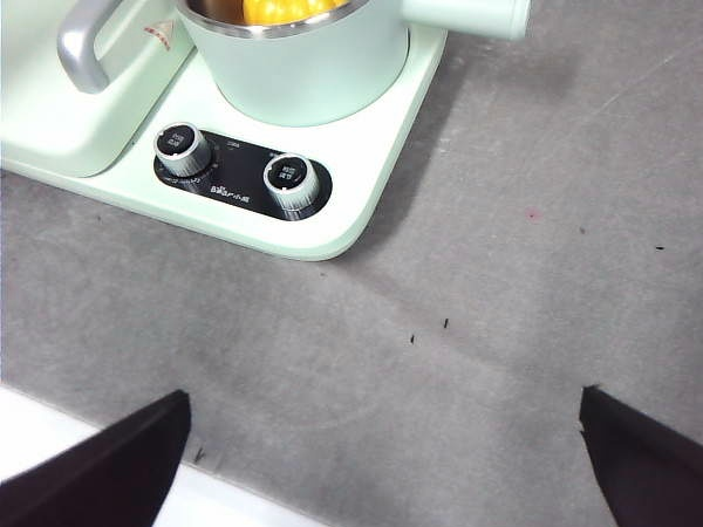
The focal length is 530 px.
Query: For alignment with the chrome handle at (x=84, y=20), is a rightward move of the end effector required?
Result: no
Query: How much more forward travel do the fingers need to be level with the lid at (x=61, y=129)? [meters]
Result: 0.273 m
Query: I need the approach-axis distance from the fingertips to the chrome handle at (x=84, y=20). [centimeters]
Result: 28.7 cm
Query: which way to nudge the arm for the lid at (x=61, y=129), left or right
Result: left
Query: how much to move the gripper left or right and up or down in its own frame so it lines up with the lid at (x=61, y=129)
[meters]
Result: left: 0.222 m, up: 0.036 m
